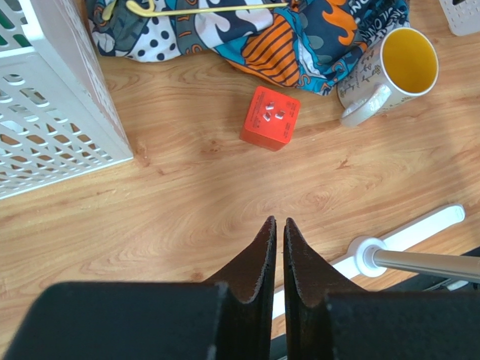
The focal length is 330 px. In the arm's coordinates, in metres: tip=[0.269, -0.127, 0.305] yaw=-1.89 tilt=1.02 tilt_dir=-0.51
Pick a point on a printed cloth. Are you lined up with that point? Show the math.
Printed cloth: pixel (296, 44)
Going straight down, the gripper lands at: (215, 221)
Error right in the image ≈ 0.088 m
Error up in the image ≈ 0.231 m
Image right, in the arm's axes = (cos(yaw), sin(yaw)) = (cos(-1.89), sin(-1.89)) = (-0.314, -0.949)
Image up, in the arm's axes = (-sin(yaw), cos(yaw)) = (0.949, -0.314)
Move = error right · image right + error up · image up = 0.088 · (-0.314, -0.949) + 0.231 · (0.949, -0.314) = (0.192, -0.156) m
Target = tip + move = (0.269, -0.127) + (0.192, -0.156) = (0.461, -0.283) m
Length of the move = √(0.192² + (-0.156)²) = 0.247 m
Lined up (within 0.02 m)? 0.247 ≥ 0.02, so no
